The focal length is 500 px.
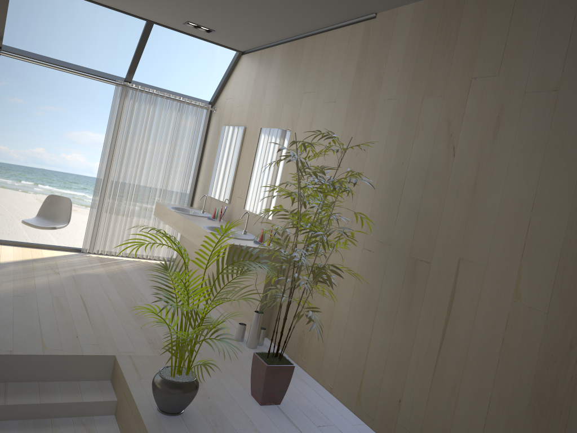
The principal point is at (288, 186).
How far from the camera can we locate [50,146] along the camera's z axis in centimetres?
1494

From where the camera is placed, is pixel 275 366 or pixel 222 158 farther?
pixel 222 158

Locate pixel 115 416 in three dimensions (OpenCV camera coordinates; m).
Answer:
(-1.06, 1.41, 3.07)

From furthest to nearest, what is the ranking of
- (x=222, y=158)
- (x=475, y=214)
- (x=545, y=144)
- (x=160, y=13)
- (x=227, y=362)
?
1. (x=222, y=158)
2. (x=160, y=13)
3. (x=227, y=362)
4. (x=475, y=214)
5. (x=545, y=144)

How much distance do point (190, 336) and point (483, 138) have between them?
188 cm

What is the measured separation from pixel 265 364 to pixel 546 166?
1925mm

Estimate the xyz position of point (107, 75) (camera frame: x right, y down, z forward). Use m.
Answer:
(-2.14, -1.32, 5.91)

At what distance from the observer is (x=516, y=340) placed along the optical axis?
2353 millimetres

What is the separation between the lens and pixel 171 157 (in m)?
6.31

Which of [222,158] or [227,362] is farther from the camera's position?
[222,158]

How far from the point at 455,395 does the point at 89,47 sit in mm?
15233

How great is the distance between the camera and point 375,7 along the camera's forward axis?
3661mm

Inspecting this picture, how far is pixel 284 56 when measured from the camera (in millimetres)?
4996

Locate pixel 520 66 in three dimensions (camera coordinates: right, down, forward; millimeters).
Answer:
(1210, -623, 2597)

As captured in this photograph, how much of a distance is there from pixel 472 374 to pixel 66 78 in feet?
49.6

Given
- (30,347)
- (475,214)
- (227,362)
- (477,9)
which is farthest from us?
(227,362)

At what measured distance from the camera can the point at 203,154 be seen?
655 centimetres

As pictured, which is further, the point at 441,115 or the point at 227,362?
the point at 227,362

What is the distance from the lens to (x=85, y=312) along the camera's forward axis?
401 centimetres

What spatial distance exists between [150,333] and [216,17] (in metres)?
2.92

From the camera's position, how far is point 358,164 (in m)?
3.65

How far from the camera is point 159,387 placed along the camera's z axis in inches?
105

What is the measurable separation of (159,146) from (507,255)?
15.2 ft
